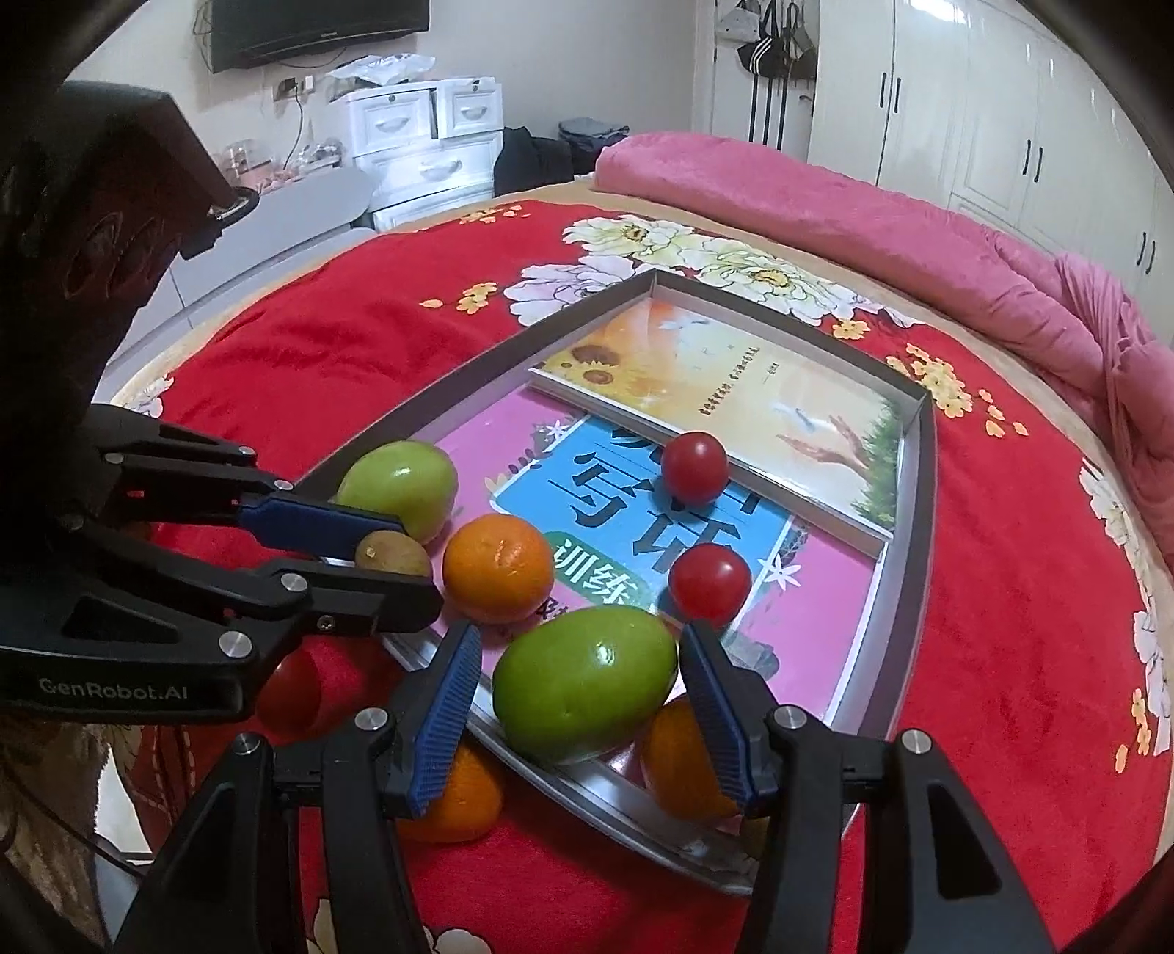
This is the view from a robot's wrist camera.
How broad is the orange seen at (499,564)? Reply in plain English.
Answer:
Just about 37 millimeters.
